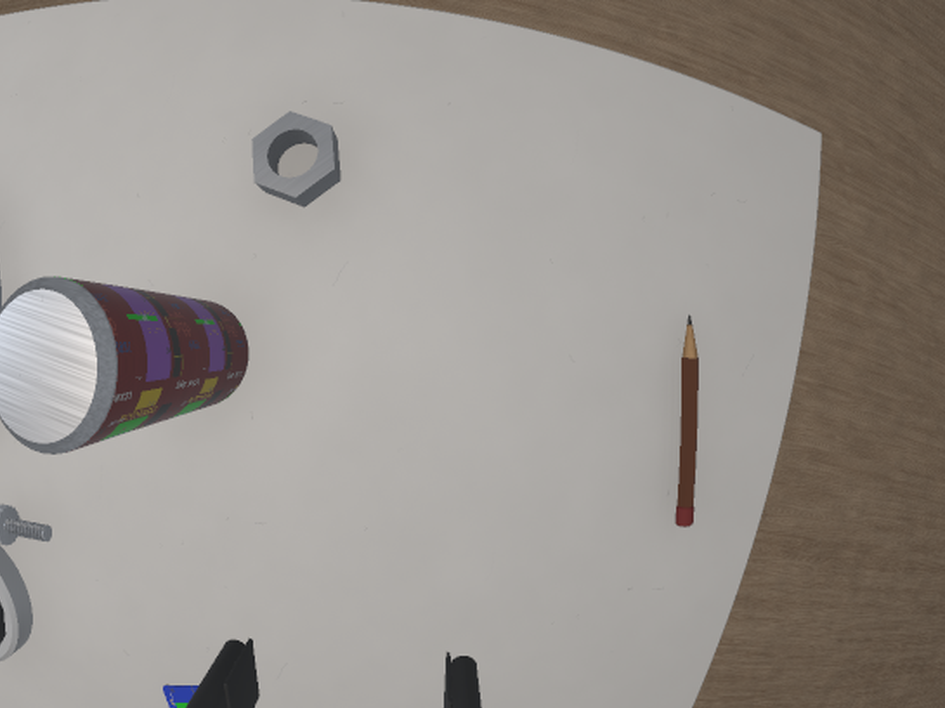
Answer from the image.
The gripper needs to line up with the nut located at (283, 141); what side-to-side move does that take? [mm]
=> Left 51 mm.
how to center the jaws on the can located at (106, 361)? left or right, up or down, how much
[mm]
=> Left 68 mm, up 82 mm.
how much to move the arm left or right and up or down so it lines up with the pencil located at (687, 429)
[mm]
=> Right 150 mm, up 38 mm.
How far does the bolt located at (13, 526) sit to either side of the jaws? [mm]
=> Left 223 mm.
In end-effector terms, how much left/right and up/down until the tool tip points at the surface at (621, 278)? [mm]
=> Right 115 mm, up 113 mm.
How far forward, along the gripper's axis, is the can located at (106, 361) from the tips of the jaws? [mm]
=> 16 mm.
